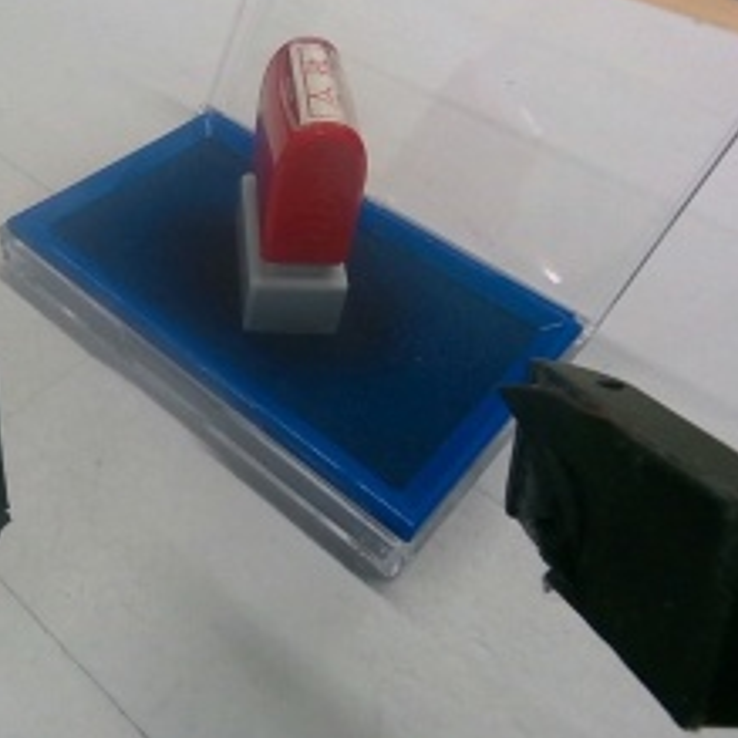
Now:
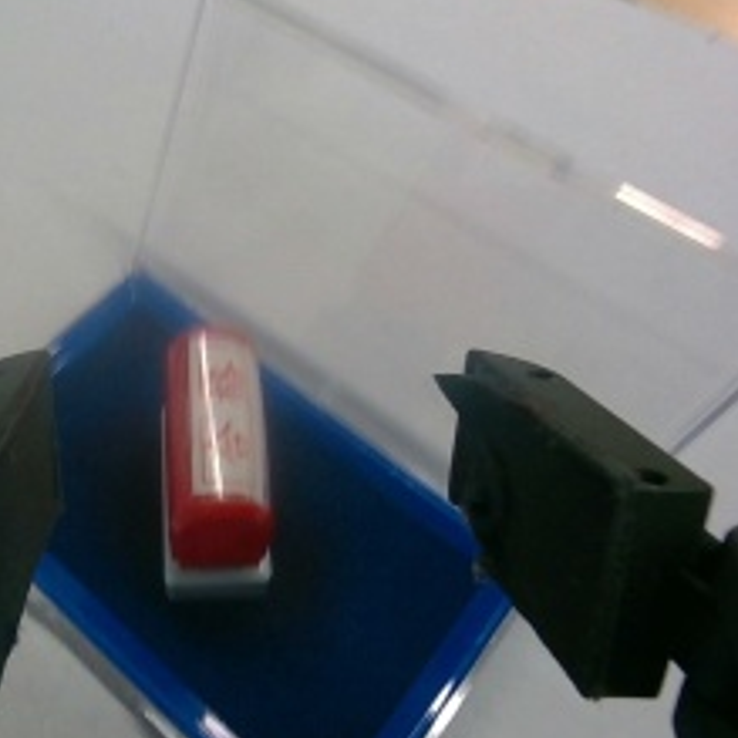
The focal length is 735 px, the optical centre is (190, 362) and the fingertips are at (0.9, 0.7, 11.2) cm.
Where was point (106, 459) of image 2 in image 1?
[183, 242]
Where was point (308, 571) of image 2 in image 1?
[376, 314]
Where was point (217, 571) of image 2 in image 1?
[300, 271]
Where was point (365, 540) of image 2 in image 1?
[429, 301]
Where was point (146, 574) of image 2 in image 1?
[225, 315]
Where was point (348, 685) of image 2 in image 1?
[418, 402]
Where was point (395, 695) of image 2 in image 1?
[461, 412]
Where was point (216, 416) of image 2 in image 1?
[316, 85]
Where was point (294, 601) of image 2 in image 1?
[366, 339]
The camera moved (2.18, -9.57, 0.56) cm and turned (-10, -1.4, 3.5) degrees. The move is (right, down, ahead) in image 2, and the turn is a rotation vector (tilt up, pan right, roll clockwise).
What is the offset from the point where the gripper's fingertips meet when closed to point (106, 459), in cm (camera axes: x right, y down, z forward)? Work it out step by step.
Same point in image 1: (183, 242)
Lens distortion: small
Without the rotation = (183, 242) rotated by (10, 1.4, -3.5) degrees = (189, 105)
Disparity in y = 105 − 459 = -354 px
Pixels from centre = 105 − 362 = -257 px
Depth = (focal length × move down − pixels from centre × move ahead) / disparity = (735 × (-9.57) − (-257) × 0.56) / (-354) = (-7033.95 − (-143.92)) / (-354) = -6890.03 / (-354) = 19.5 cm
Right of the camera = (x − centre x) × depth / focal length = (106 − 190) × 19.5 / 735 = -2.2 cm
Down from the camera = (y − centre y) × depth / focal length = (459 − 362) × 19.5 / 735 = 2.6 cm
Offset = (right, down, depth) − fingertips = (-2.2, 2.6, 19.5) − (0.9, 0.7, 11.2) = (-3.1, 1.9, 8.3) cm
Would closing now pinch that exact spot? no
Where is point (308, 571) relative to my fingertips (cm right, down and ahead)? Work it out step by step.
Same point in image 1: (376, 314)
Lens distortion: small
Without the rotation = (376, 314) rotated by (10, 1.4, -3.5) degrees = (394, 169)
Disparity in y = 169 − 571 = -402 px
Pixels from centre = 169 − 362 = -193 px
Depth = (focal length × move down − pixels from centre × move ahead) / disparity = (735 × (-9.57) − (-193) × 0.56) / (-402) = (-7033.95 − (-108.08)) / (-402) = -6925.87 / (-402) = 17.2 cm
Right of the camera = (x − centre x) × depth / focal length = (308 − 190) × 17.2 / 735 = 2.8 cm
Down from the camera = (y − centre y) × depth / focal length = (571 − 362) × 17.2 / 735 = 4.9 cm
Offset = (right, down, depth) − fingertips = (2.8, 4.9, 17.2) − (0.9, 0.7, 11.2) = (1.9, 4.2, 6.0) cm
Would closing now pinch that exact spot? no
